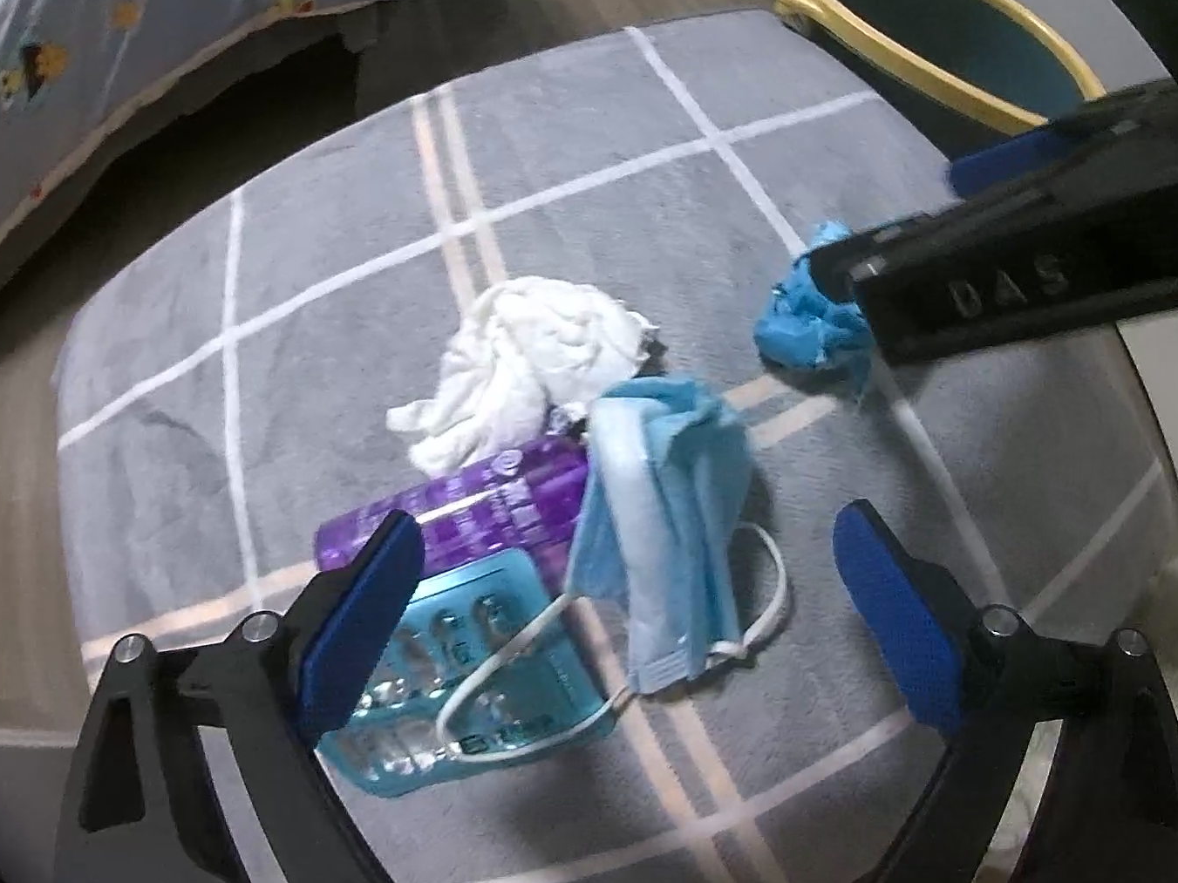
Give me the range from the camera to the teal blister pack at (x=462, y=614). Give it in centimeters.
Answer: 13.2 centimeters
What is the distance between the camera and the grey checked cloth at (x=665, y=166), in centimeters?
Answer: 23.0 centimeters
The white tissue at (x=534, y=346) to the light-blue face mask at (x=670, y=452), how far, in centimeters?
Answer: 7.1 centimeters
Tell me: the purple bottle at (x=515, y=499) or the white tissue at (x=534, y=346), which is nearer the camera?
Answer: The purple bottle
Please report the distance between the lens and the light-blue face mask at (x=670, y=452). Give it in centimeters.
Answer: 11.8 centimeters
